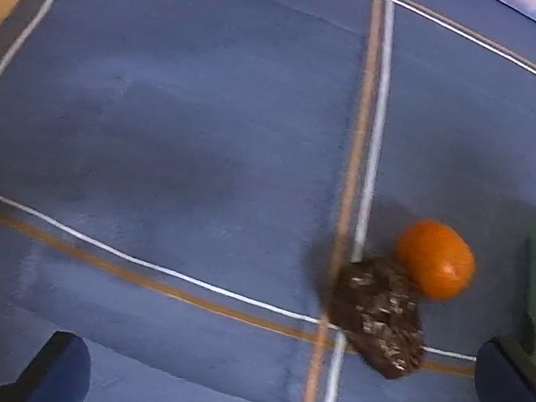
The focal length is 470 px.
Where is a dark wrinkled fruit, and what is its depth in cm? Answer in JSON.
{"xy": [374, 303], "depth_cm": 18.3}
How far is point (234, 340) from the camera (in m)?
0.19
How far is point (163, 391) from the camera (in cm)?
17.4
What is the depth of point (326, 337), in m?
0.20
